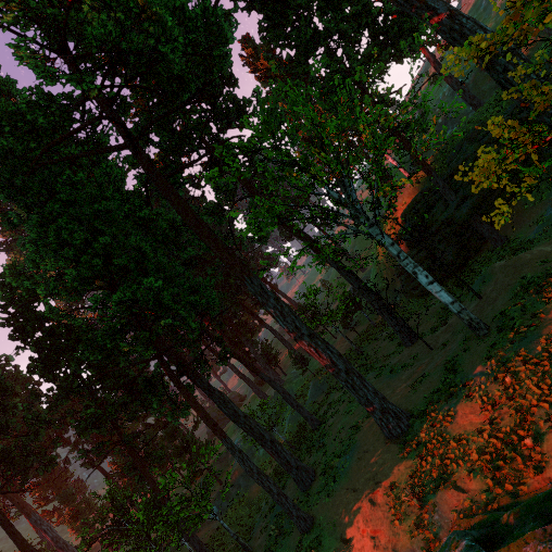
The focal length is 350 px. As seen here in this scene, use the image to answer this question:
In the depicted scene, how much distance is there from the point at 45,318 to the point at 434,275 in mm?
31491

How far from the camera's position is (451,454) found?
12892mm

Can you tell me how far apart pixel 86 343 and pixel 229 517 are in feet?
77.7

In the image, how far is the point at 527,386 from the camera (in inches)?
493

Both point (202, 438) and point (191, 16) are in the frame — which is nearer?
point (191, 16)

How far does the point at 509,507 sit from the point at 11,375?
187ft

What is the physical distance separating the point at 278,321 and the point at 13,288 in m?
17.3

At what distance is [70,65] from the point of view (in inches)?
767

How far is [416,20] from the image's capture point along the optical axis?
24.5 meters

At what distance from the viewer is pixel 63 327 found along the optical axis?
1035 inches

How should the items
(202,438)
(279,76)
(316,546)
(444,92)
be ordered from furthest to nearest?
(202,438) → (444,92) → (279,76) → (316,546)

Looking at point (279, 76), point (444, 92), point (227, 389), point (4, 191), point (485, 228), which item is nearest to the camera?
point (4, 191)

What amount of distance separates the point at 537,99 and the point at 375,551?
14.9 m

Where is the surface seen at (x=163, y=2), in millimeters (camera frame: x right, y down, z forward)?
(-5161, -12494, 16788)

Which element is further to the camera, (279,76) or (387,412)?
(279,76)

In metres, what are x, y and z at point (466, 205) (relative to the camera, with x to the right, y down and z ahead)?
(14.61, -5.26, 26.81)

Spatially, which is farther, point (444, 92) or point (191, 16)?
point (444, 92)

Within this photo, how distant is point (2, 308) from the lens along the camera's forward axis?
25008mm

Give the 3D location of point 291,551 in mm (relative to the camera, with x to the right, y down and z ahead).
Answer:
(779, 13545, 16298)

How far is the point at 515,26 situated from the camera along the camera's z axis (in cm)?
698

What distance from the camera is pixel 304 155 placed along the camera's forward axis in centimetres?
1517

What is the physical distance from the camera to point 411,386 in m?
19.2

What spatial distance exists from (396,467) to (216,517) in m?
13.3
